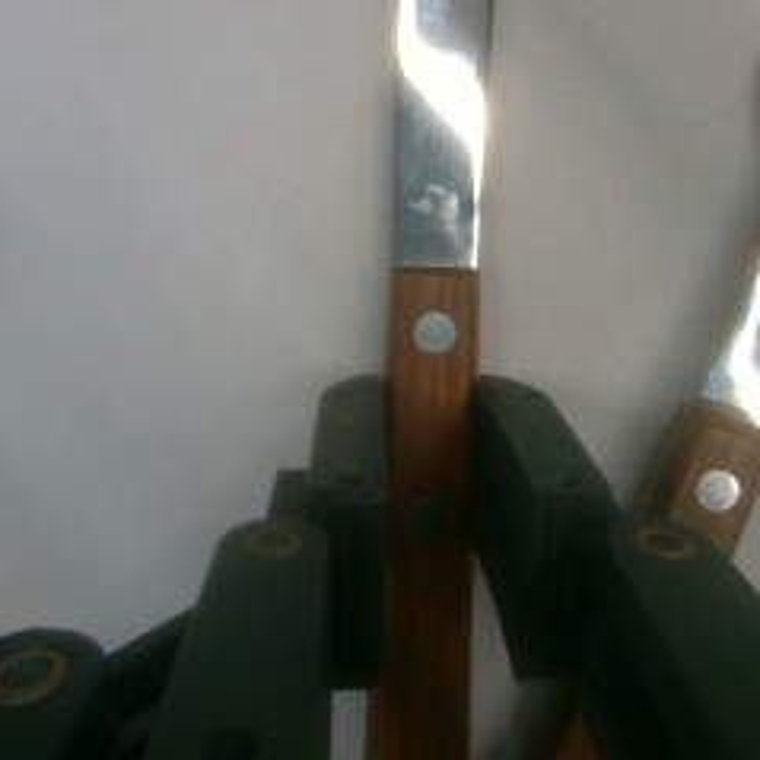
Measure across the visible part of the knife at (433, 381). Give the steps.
Physical span ≈ 1.0 cm
Opposite edges: (391, 380), (473, 382)
Span in the image = √((473 - 391)² + (382 - 380)²) = 82 px
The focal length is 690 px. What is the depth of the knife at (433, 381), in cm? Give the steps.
Depth = focal length · physical span / span in the image = 690 · 1.0 / 82 = 8.4 cm
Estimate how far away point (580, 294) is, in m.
0.110
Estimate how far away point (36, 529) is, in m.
0.115
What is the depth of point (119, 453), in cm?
11.4
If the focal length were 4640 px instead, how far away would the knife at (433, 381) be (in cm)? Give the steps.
Depth = focal length · physical span / span in the image = 4640 · 1.0 / 82 = 56.6 cm
